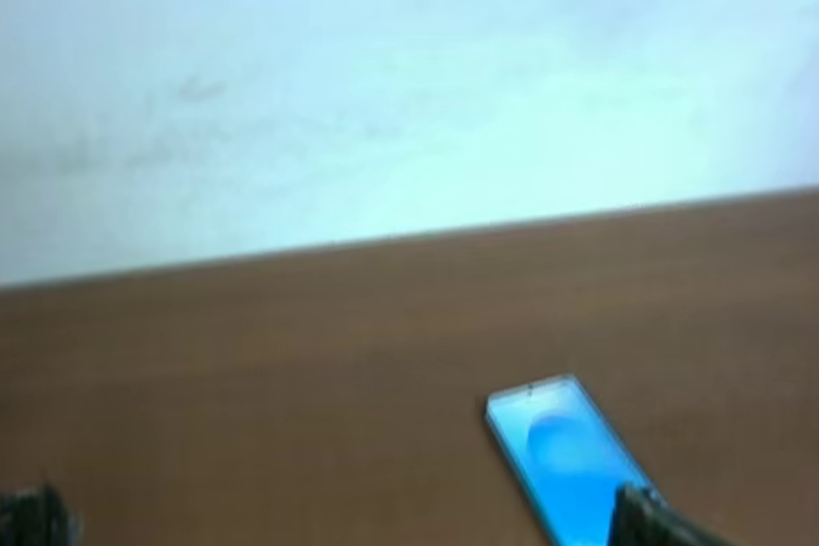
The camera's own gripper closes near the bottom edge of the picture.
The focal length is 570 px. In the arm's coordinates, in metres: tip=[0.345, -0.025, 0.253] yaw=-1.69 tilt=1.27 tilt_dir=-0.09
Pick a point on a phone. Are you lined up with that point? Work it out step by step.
Phone: pixel (573, 464)
Spot straight below the gripper: below the picture
Error right in the picture ~ 0.128 m
Error up in the picture ~ 0.164 m
Picture right, in the arm's axes = (cos(yaw), sin(yaw)) = (cos(-1.69), sin(-1.69)) = (-0.119, -0.993)
Picture up, in the arm's axes = (-sin(yaw), cos(yaw)) = (0.993, -0.119)
Move = error right * picture right + error up * picture up = 0.128 * (-0.119, -0.993) + 0.164 * (0.993, -0.119) = (0.148, -0.147) m
Target = tip + move = (0.345, -0.025) + (0.148, -0.147) = (0.493, -0.172) m
Length of the move = sqrt(0.148**2 + (-0.147)**2) = 0.209 m
Lined up (within 0.02 m)? 0.209 >= 0.02, so no
